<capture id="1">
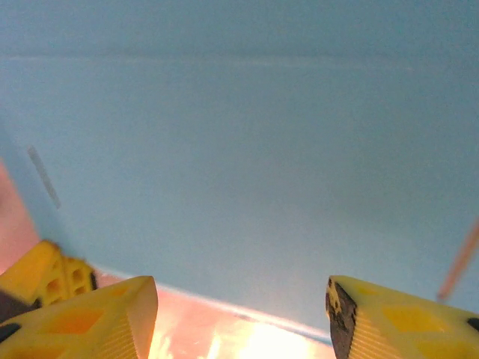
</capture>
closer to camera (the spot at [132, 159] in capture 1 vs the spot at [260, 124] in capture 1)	The spot at [260, 124] in capture 1
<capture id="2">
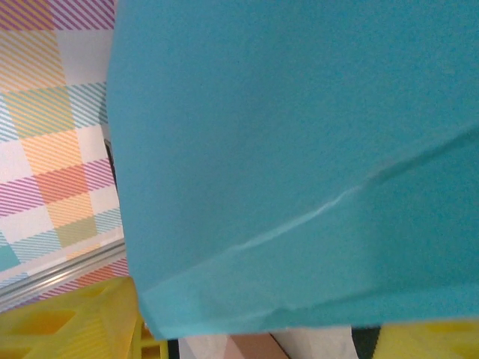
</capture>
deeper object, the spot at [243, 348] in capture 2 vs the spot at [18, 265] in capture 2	The spot at [18, 265] in capture 2
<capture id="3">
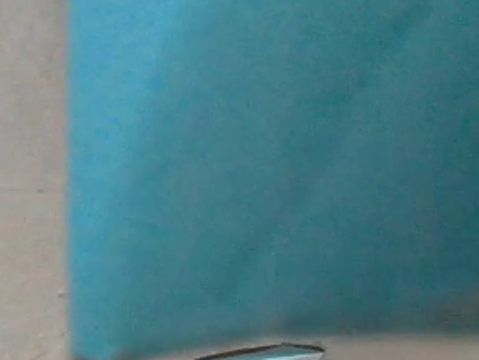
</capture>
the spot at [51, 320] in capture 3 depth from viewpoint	18.4 centimeters
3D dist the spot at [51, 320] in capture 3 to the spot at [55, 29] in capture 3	8.7 centimeters
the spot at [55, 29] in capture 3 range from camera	20.5 centimeters
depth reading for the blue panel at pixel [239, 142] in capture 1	13.1 centimeters
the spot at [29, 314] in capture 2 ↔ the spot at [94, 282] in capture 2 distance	84.3 centimeters
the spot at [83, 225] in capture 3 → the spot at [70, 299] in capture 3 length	2.1 centimeters
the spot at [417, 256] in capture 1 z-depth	13.3 centimeters
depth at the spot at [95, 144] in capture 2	58.5 centimeters
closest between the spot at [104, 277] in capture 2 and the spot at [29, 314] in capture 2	The spot at [29, 314] in capture 2
